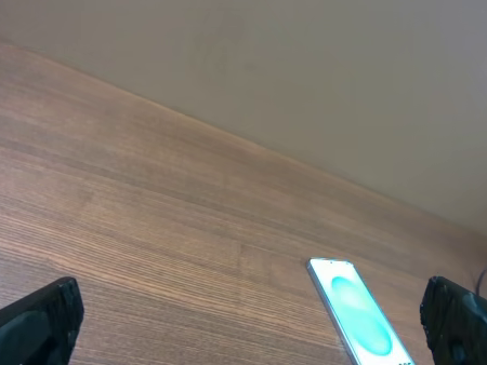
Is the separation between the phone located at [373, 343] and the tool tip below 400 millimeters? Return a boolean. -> True
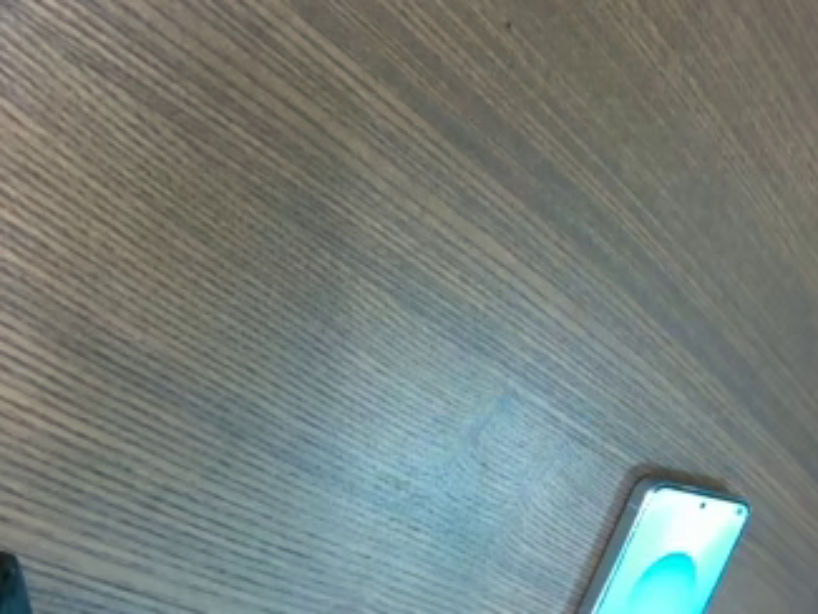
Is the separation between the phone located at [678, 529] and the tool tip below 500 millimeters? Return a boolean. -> True
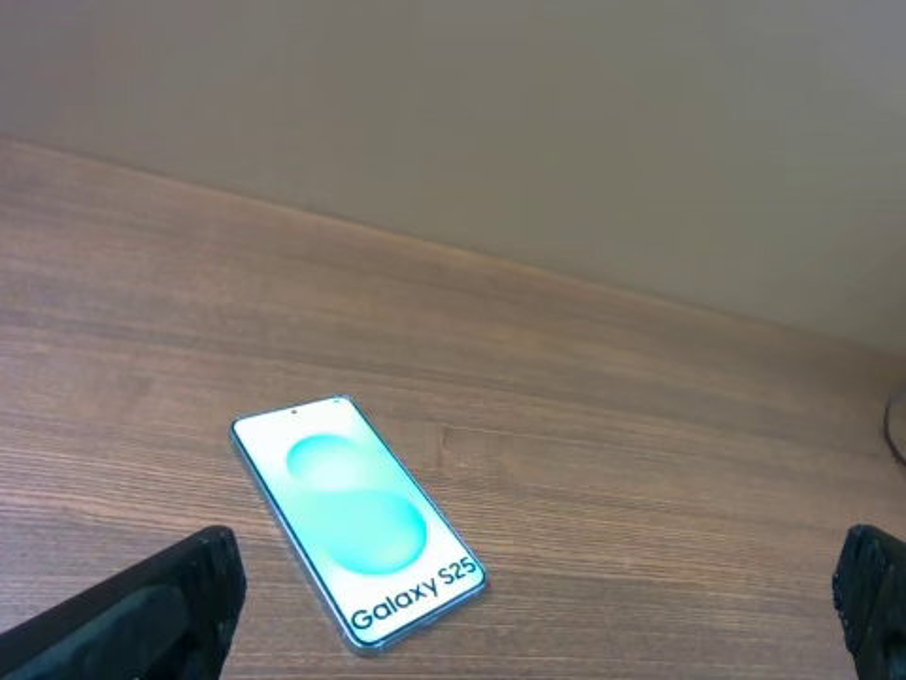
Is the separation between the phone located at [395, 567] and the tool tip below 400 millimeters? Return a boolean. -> True
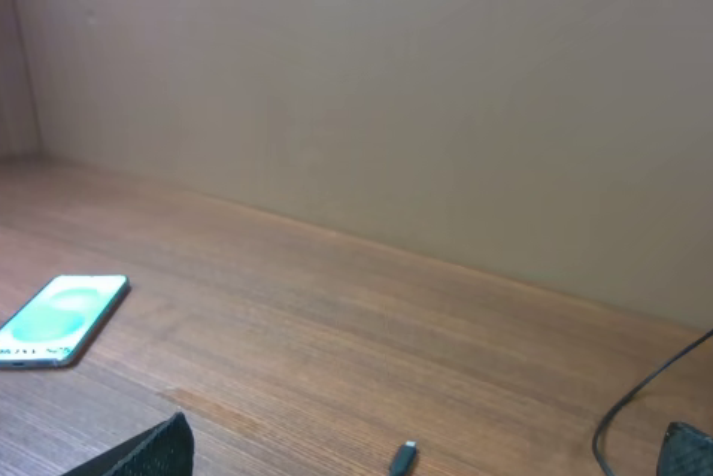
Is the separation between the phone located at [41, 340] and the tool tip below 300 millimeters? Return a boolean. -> False
